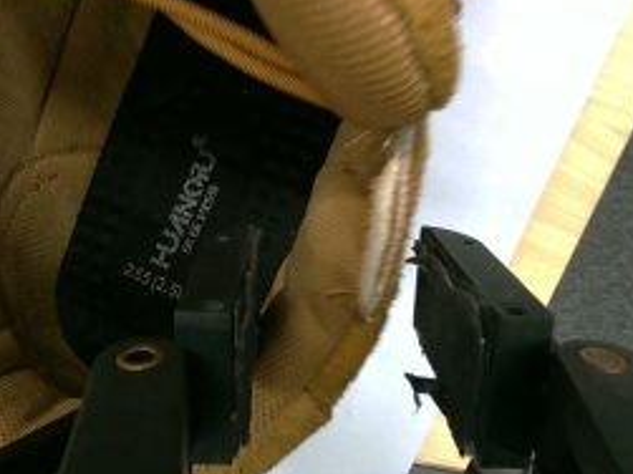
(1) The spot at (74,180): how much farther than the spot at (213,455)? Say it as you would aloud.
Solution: one hundred four millimetres
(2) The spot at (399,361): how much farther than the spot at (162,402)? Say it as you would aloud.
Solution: one hundred eighty-four millimetres
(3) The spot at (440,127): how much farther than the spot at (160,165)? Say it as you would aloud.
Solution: forty-seven millimetres
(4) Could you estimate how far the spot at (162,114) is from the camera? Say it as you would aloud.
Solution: one hundred eighty-three millimetres
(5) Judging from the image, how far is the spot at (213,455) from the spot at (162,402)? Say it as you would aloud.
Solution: nineteen millimetres
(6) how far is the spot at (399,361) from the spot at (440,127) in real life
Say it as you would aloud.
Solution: one hundred four millimetres
